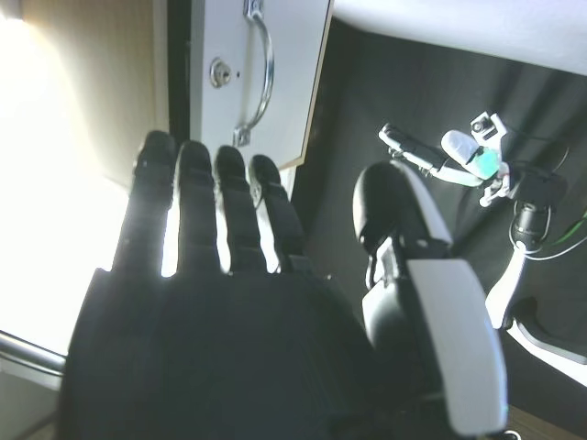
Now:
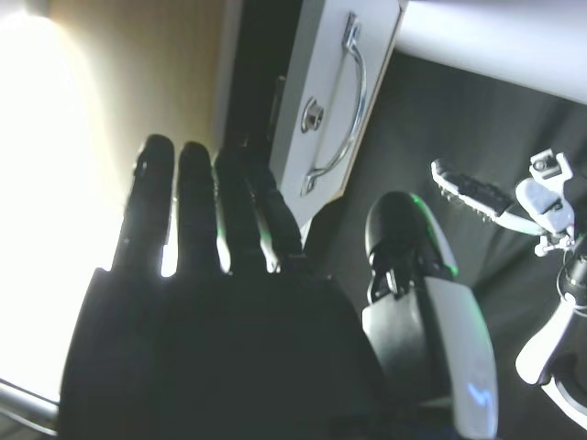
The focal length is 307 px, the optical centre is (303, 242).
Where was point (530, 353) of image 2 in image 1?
[493, 302]
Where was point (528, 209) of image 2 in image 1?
[458, 160]
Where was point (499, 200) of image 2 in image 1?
[436, 155]
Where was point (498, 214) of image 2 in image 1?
[437, 168]
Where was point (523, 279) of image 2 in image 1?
[491, 240]
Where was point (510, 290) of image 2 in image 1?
[481, 251]
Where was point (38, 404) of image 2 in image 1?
[43, 353]
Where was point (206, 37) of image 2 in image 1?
[144, 23]
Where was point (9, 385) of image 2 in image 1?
[17, 337]
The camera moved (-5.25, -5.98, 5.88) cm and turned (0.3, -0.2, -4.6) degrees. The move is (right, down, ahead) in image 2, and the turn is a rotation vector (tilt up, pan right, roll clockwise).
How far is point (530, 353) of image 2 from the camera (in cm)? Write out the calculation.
Same point in image 1: (493, 302)
Lens distortion: too large to triangulate
Estimated depth ≈ 60.0 cm
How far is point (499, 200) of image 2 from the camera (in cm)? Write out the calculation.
Same point in image 1: (436, 155)
Lens distortion: small
Corrected for the turn = (436, 155) rotated by (-0.3, 0.2, 4.6) degrees = (444, 168)
Parallax in x = 444 - 499 = -55 px
Pixels from centre = 444 - 303 = 141 px
Depth = (focal length * move right - pixels from centre * move ahead) / parallax = (307 * (-5.25) - 141 * 5.88) / (-55) = (-1611.75 - 829.08) / (-55) = -2440.83 / (-55) = 44.4 cm
